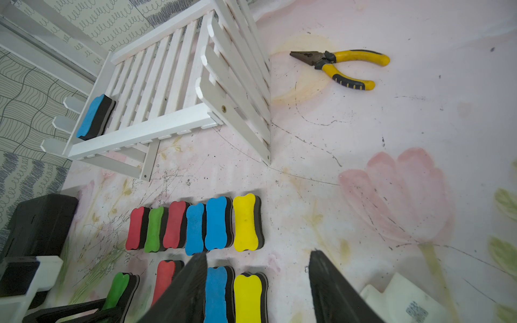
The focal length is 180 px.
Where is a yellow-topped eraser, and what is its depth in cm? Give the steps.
Location: (246, 204)
Edges: (235, 223), (260, 221)
Apparent size = sqrt((260 - 235)^2 + (223 - 221)^2) = 25 px
Physical size: about 3.6 cm
Distance from the camera = focal length * physical size / apparent size = 180 * 3.6 / 25 = 25.9 cm
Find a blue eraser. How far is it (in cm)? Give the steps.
Location: (219, 232)
Edges: (206, 223), (231, 222)
Apparent size = sqrt((231 - 206)^2 + (223 - 222)^2) = 25 px
Physical size: about 3.9 cm
Distance from the camera = focal length * physical size / apparent size = 180 * 3.9 / 25 = 28.1 cm
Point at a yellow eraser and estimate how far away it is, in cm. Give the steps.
Location: (250, 285)
Edges: (235, 297), (265, 297)
Apparent size = 265 - 235 = 30 px
Physical size: about 3.8 cm
Distance from the camera = focal length * physical size / apparent size = 180 * 3.8 / 30 = 22.8 cm
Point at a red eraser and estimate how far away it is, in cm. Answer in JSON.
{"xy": [139, 221], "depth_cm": 34.3}
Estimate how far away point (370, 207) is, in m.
0.214
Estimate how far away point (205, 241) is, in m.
0.269
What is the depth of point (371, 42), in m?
0.287
